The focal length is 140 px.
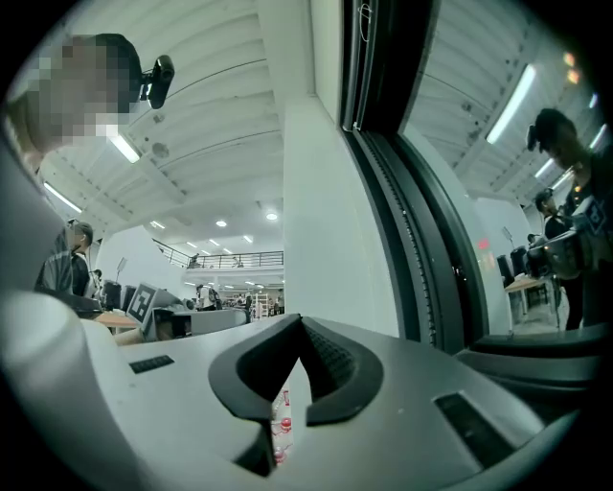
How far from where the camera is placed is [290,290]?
0.311 meters

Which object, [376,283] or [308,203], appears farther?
[308,203]

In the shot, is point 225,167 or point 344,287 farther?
point 225,167

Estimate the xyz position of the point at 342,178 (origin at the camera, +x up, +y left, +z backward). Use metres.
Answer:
(0.196, -0.122, -0.408)

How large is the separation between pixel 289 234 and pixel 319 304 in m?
0.180

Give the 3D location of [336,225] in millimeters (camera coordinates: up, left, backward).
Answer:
(44, -87, -356)

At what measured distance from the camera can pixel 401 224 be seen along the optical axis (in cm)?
29.3

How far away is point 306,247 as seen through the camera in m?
0.343

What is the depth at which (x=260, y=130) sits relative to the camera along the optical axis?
117.8cm

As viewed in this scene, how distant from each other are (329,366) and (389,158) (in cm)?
48.7

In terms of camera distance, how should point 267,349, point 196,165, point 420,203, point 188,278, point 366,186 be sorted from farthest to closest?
1. point 188,278
2. point 196,165
3. point 366,186
4. point 420,203
5. point 267,349

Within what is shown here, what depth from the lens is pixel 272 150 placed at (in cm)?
140.3

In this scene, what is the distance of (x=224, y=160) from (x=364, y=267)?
1.849m

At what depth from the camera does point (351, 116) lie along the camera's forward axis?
39.8cm

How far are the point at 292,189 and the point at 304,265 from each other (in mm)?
228

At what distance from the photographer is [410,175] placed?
12.41 inches

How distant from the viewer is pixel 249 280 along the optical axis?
3.737 metres

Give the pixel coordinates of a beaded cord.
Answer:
(401,211)
